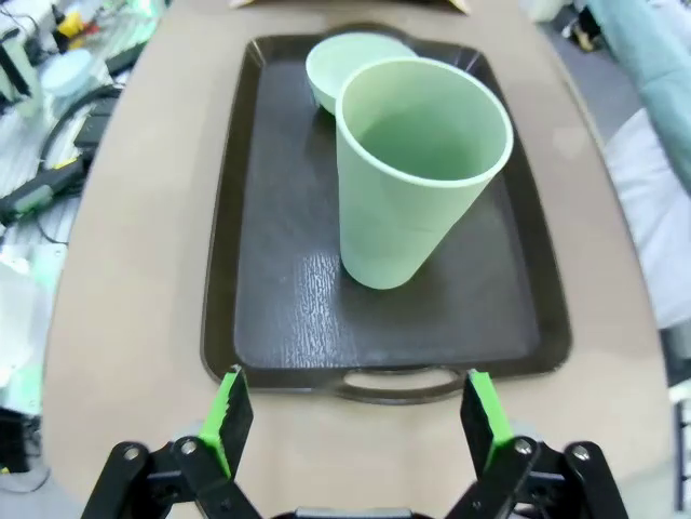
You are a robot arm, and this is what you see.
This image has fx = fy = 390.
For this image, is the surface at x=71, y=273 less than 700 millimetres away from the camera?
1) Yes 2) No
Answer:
1
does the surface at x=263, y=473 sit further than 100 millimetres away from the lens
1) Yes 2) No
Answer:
1
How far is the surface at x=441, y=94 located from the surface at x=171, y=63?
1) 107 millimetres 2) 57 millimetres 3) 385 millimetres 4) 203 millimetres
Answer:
3
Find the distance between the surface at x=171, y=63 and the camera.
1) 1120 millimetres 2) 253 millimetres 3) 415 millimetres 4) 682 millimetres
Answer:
3
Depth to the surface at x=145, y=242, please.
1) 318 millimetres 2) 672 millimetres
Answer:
1
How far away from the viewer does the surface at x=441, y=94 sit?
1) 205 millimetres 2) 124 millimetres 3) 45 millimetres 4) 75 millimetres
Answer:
1
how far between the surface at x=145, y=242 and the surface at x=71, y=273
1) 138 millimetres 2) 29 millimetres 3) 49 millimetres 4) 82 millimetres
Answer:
4
